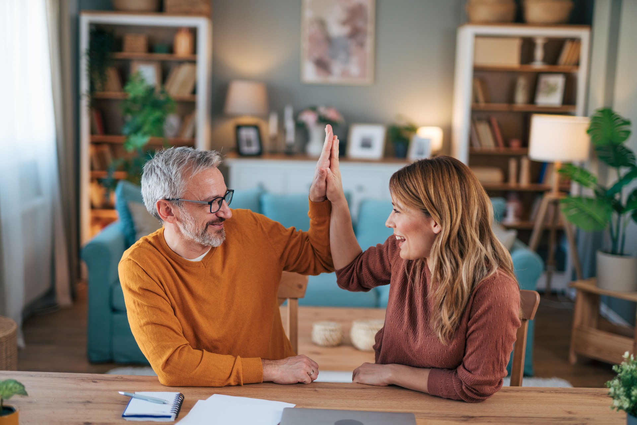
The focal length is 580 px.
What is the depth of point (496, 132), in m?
4.922
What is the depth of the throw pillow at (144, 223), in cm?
335.7
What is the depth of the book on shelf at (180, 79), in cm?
479.7
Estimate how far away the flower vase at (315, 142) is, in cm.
509.0
